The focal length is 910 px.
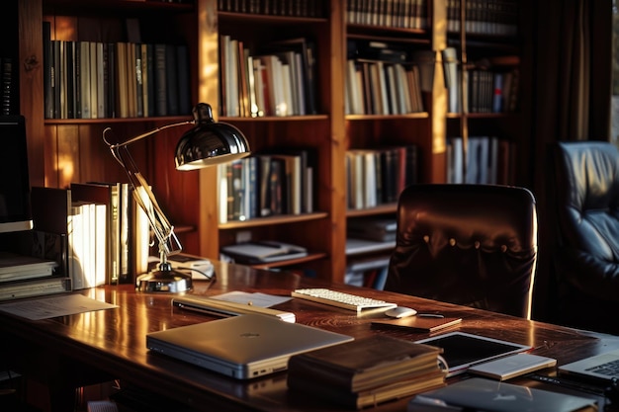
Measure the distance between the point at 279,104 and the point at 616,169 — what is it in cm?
156

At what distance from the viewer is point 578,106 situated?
15.2 feet

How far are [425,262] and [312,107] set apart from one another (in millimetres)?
1277

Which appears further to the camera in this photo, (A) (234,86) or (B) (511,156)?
(B) (511,156)

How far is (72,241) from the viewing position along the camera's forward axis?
2721 millimetres

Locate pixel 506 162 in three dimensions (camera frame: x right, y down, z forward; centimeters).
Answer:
(106, -23, 486)

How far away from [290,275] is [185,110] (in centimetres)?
94

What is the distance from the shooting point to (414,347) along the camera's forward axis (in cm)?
175

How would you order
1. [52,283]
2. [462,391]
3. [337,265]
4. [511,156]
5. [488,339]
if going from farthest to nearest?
[511,156] → [337,265] → [52,283] → [488,339] → [462,391]

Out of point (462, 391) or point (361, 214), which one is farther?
point (361, 214)

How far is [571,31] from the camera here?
15.3ft

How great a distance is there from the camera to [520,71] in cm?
488

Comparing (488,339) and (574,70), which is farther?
(574,70)

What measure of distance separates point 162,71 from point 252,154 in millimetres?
739

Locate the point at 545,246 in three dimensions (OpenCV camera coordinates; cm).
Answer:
(118, 20, 455)

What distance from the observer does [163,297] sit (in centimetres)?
259

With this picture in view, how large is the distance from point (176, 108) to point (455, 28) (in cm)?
170

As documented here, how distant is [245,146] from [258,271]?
0.59 meters

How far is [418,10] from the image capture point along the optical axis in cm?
435

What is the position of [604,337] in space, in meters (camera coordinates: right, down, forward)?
(0.69, 0.31, 2.12)

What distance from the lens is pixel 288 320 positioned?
225 cm

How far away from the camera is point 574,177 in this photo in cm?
385

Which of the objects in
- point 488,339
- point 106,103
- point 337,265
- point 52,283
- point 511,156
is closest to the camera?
point 488,339
